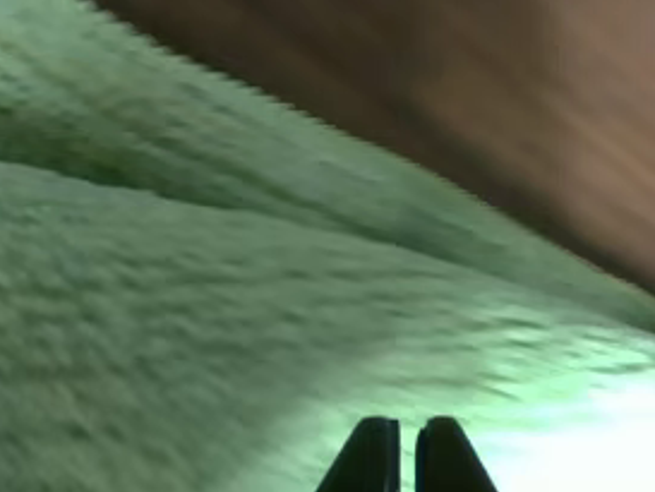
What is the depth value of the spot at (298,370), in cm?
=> 13.3
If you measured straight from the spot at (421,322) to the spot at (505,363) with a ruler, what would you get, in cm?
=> 2.1
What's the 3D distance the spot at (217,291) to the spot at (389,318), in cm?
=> 3.2
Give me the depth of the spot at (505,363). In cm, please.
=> 14.8
